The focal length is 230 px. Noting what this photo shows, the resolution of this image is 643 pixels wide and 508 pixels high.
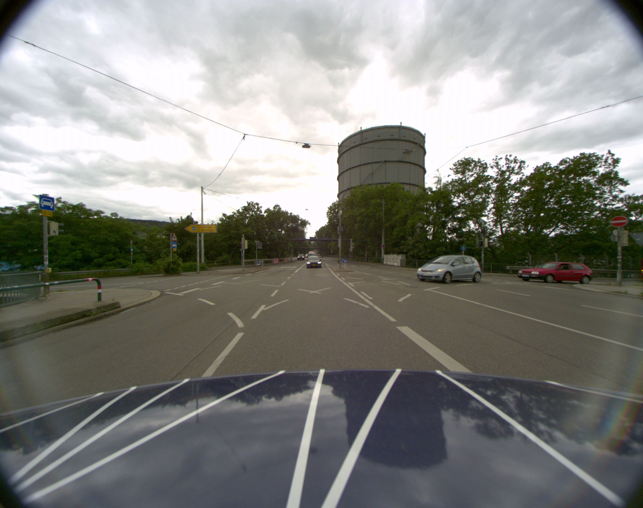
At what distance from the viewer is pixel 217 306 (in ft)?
25.0

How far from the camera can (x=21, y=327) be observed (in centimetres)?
470

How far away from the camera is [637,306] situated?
24.6 ft

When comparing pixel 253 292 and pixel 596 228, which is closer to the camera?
pixel 253 292

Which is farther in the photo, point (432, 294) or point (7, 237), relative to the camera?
point (7, 237)

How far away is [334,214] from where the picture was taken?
59.7 m

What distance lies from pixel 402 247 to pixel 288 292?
22.7m

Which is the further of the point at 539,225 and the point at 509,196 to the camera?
the point at 509,196

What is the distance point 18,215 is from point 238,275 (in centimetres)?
2327

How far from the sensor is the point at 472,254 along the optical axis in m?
25.2

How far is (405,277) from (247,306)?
40.6ft

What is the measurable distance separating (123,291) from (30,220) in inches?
858

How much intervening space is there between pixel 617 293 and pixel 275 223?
154ft

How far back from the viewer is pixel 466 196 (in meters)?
27.8

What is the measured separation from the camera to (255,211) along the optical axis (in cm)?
4492

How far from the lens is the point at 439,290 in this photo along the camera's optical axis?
398 inches

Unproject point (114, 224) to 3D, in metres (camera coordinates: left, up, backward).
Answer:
(22.38, 3.46, -24.29)

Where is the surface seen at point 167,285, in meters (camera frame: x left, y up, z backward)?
(9.47, -1.77, -13.78)

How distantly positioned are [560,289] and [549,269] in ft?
16.3

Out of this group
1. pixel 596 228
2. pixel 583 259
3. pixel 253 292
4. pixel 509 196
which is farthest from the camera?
pixel 509 196

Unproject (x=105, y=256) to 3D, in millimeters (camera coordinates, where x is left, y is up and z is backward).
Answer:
(23301, -21, -24244)

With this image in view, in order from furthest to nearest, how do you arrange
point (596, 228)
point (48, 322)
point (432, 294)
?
point (596, 228)
point (432, 294)
point (48, 322)

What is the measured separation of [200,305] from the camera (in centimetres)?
772
